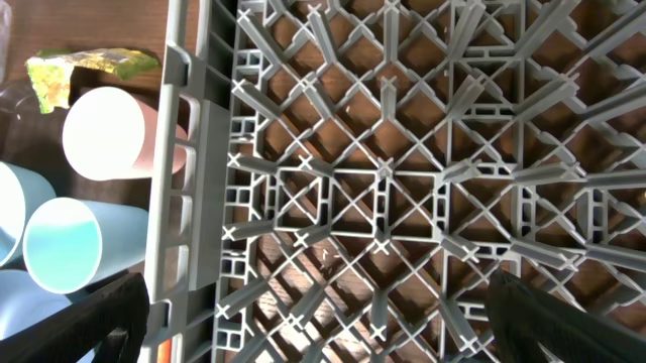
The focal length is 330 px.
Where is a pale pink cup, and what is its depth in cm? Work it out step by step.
Location: (111, 121)
Opposite edges: (110, 87), (110, 178)
Span in the image = 178 - 87 = 91 px
Real span ~ 7.5 cm
Distance from the camera = focal length * real span / span in the image = 330 * 7.5 / 91 = 27.2 cm
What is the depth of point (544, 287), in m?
0.255
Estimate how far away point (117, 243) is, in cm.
28.1
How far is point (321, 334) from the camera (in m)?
0.298
